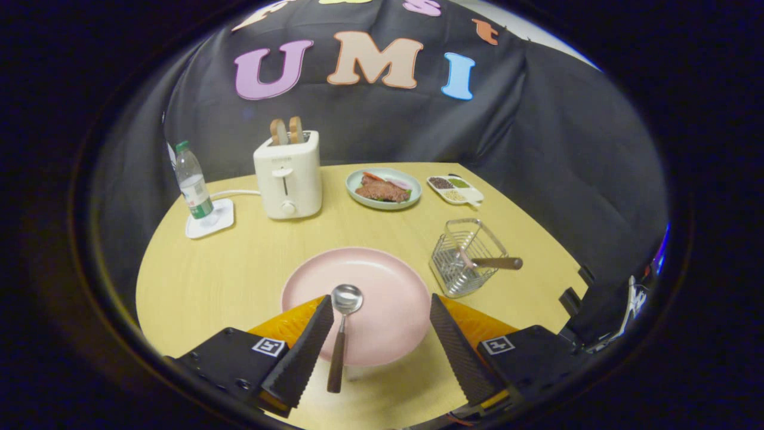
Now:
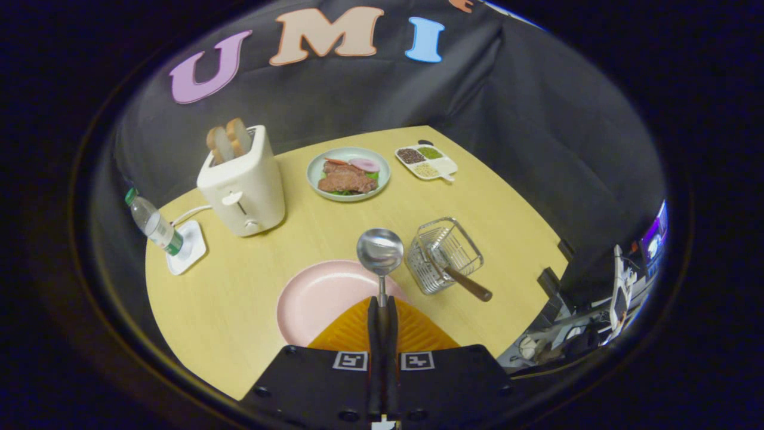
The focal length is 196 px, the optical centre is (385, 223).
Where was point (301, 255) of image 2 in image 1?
[326, 244]
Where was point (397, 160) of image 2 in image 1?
[428, 185]
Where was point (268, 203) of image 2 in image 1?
[311, 190]
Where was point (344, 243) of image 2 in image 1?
[371, 242]
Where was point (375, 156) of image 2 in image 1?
[408, 179]
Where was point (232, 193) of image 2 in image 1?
[283, 169]
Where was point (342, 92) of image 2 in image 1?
[385, 121]
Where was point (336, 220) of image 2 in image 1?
[367, 221]
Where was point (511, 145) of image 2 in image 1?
[534, 184]
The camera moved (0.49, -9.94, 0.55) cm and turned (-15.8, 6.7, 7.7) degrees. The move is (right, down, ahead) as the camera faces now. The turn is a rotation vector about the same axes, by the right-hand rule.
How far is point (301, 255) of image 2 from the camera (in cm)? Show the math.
Match in image 1: (326, 244)
Lens distortion: too large to triangulate
Depth ≈ 32.8 cm
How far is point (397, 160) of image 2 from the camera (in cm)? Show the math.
Match in image 1: (428, 185)
Lens distortion: too large to triangulate
Depth ≈ 54.7 cm
